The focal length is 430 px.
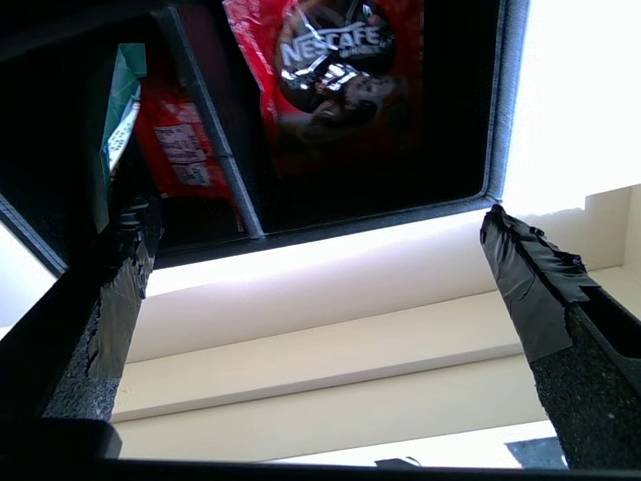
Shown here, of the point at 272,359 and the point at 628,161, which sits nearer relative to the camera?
the point at 628,161

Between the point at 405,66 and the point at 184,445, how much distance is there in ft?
1.096

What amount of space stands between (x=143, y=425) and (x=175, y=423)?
1.29 inches

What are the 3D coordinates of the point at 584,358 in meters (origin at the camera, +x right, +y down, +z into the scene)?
(0.055, 0.024, 0.093)

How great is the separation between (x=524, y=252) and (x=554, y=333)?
0.081 feet

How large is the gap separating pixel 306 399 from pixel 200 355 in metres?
0.119

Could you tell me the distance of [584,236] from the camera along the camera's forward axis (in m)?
0.355

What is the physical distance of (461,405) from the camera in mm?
316

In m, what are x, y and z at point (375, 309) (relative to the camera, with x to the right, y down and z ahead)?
(0.048, 0.062, 0.390)

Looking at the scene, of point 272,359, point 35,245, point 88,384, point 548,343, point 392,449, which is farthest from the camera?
point 272,359

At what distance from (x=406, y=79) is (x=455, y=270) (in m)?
0.267

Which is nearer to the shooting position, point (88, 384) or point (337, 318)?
point (88, 384)

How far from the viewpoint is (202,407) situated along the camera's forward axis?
0.365 m

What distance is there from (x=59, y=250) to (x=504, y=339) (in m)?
0.318

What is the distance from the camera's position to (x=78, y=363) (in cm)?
7.7

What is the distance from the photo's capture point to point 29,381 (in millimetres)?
68

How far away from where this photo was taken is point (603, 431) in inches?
3.44

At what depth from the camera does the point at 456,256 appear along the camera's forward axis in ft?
1.195

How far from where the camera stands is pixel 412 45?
0.403 feet

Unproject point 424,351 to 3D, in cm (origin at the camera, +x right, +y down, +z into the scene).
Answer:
(8.2, 8.9, 35.2)

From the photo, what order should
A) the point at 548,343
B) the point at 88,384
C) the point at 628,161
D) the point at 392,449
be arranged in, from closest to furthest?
the point at 88,384, the point at 548,343, the point at 628,161, the point at 392,449

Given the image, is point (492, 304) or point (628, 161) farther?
point (492, 304)

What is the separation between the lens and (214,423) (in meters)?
0.350
